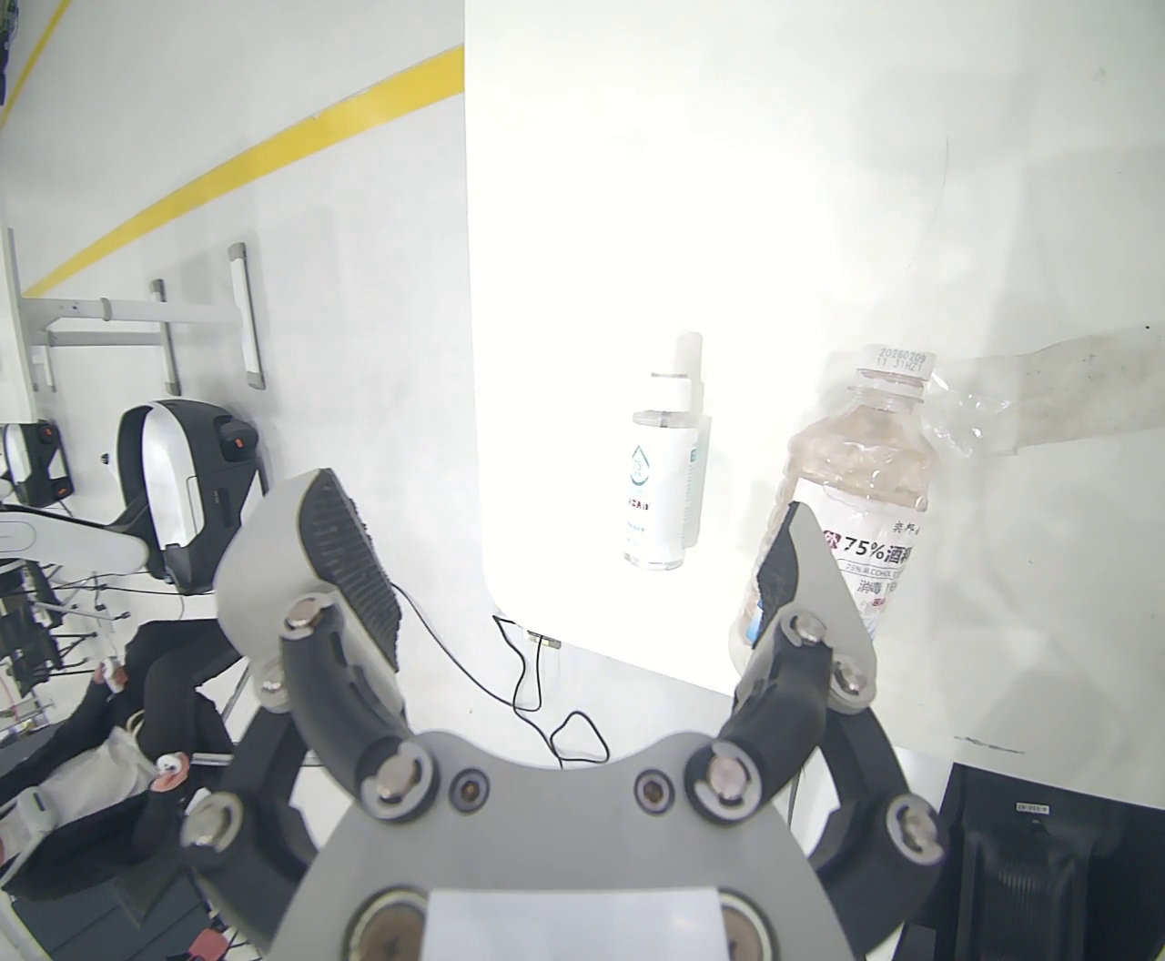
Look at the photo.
the slim white bottle seen at (665,431) length estimate: 13.8 centimeters
viewer distance to the slim white bottle seen at (665,431): 24.5 centimeters
width across the slim white bottle seen at (665,431): 3.8 centimeters
